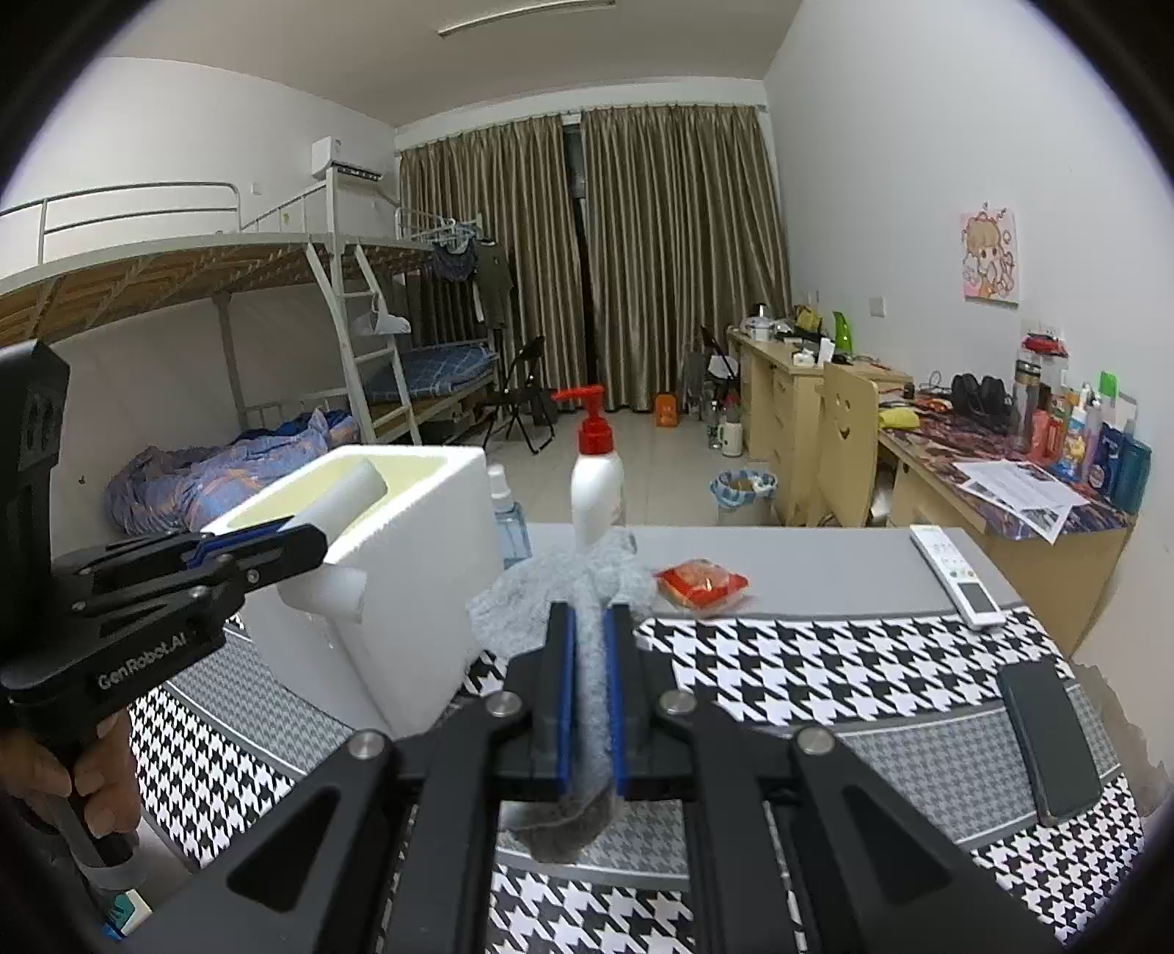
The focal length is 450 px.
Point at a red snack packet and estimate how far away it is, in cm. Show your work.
Position in the image: (695, 584)
Edge pixels: (666, 597), (735, 573)
Apparent size = √((735 - 666)² + (597 - 573)²) = 73 px
True size ≈ 6.7 cm
Distance from the camera = focal length · true size / apparent size = 450 · 6.7 / 73 = 41.3 cm
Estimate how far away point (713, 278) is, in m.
3.291
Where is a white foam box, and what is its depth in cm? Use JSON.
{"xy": [389, 671], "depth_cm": 24.7}
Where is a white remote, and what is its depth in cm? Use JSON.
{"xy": [939, 551], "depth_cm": 39.2}
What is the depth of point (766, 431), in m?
2.543
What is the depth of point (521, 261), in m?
3.456
